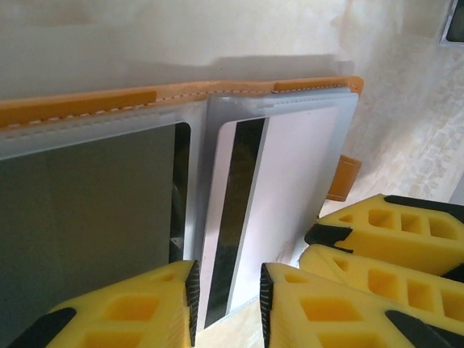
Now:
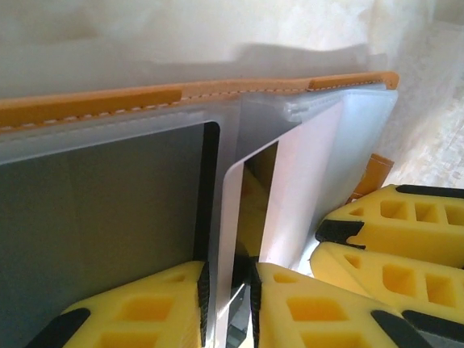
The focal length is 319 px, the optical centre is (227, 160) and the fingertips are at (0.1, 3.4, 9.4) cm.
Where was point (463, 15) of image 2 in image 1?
[431, 29]
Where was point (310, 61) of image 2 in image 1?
[284, 62]
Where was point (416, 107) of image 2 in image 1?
[388, 114]
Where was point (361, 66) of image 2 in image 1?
[332, 71]
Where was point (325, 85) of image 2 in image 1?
[290, 88]
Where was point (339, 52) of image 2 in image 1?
[311, 56]
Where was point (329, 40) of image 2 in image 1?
[302, 44]
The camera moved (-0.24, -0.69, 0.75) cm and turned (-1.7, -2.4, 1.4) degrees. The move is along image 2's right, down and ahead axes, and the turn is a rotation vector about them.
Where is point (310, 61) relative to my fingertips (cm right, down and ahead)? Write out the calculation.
Same point in image 1: (284, 62)
Lens distortion: small
With the camera's turn undone = (284, 62) rotated by (1.7, 2.4, -1.4) degrees = (296, 49)
Parallax in x = 296 - 310 = -14 px
Pixels from centre = 296 - 227 = 69 px
Depth = (focal length · move right - pixels from centre · move ahead) / parallax = (319 · (-0.24) - 69 · 0.75) / (-14) = (-76.56 - 51.75) / (-14) = -128.31 / (-14) = 9.2 cm
Right of the camera = (x - centre x) · depth / focal length = (310 - 227) · 9.2 / 319 = 2.4 cm
Down from the camera = (y - centre y) · depth / focal length = (61 - 160) · 9.2 / 319 = -2.9 cm
From the fingertips = (right, down, depth) - fingertips = (2.4, -2.9, 9.2) - (0.1, 3.4, 9.4) = (2.3, -6.3, -0.2) cm
Is that point where the fingertips would close? no
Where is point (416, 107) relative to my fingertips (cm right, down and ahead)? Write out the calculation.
Same point in image 1: (388, 114)
Lens distortion: small, but the point shifts too little to triangulate reliably
Depth ≈ 17.8 cm
Right of the camera ≈ 10.7 cm
Down from the camera ≈ -3.0 cm
From the fingertips = (right, down, depth) - fingertips = (10.7, -3.0, 17.8) - (0.1, 3.4, 9.4) = (10.6, -6.4, 8.4) cm
Is that point where the fingertips would close? no
